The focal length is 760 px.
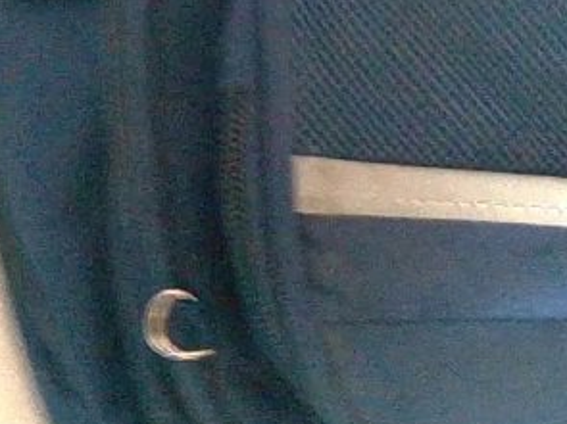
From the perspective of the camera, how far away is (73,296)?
18.7cm

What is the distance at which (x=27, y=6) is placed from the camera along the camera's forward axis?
184 mm

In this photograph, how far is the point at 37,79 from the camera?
0.604ft

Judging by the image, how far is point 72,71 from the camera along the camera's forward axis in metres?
0.184

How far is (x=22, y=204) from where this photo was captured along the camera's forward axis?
0.185 m
